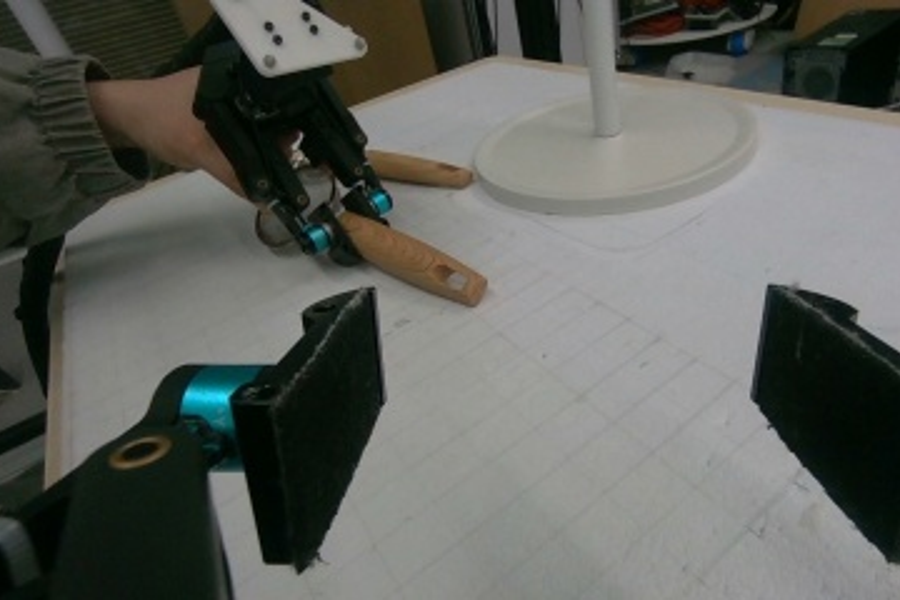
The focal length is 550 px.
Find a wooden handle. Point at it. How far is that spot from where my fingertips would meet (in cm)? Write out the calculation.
Where the fingertips would meet: pixel (556, 331), depth ≈ 11.2 cm
Wooden handle: pixel (403, 256), depth ≈ 30.1 cm
Forward = object depth - fingertip depth = 30.1 - 11.2 = 18.9 cm
Right of the fingertips ≈ -6.9 cm
Down from the fingertips ≈ -3.0 cm
Distance = √(forward² + right² + down²) = √(18.9² + (-6.9)² + (-3.0)²) = 20.3 cm
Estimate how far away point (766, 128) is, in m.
0.395
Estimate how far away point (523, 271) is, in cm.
30.3
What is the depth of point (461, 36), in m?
2.234
